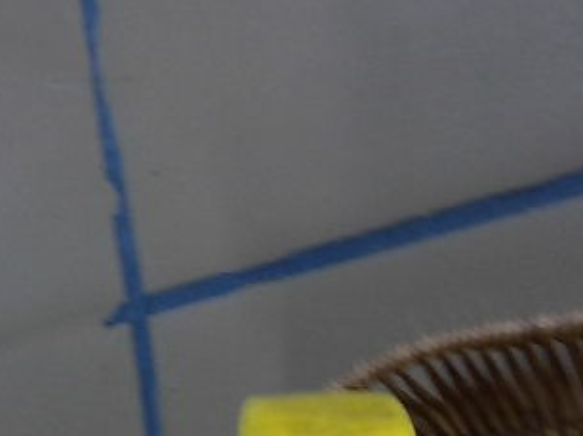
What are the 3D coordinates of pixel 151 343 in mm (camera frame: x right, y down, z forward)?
(-61, 55, 384)

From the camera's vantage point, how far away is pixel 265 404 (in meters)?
0.173

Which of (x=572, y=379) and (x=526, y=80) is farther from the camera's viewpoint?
(x=526, y=80)

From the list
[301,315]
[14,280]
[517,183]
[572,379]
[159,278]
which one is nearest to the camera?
[572,379]

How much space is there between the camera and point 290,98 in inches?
14.94

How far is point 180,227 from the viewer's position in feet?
1.276

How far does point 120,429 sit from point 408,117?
0.182 meters

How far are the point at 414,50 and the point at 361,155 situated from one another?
4.8 cm

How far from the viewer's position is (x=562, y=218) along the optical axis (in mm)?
330

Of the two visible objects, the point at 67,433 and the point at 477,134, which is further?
the point at 67,433

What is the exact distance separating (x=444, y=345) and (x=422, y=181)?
76mm

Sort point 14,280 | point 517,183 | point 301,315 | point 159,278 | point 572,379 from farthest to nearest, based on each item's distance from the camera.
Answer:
point 14,280 → point 159,278 → point 301,315 → point 517,183 → point 572,379

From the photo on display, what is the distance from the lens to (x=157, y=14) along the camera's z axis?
1.355ft

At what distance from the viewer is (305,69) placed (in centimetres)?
37.9

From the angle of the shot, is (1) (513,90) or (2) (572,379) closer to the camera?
(2) (572,379)

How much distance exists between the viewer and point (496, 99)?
0.347 meters

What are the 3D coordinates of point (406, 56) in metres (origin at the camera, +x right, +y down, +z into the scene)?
(0.047, -0.066, 0.363)

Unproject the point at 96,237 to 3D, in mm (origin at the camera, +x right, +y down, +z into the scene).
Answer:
(-91, 9, 404)

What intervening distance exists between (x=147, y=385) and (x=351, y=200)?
0.393 feet

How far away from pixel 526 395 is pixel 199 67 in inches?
7.93

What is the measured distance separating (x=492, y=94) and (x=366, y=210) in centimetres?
6.7

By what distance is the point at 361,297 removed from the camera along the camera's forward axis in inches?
13.89

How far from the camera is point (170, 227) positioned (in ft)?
1.281
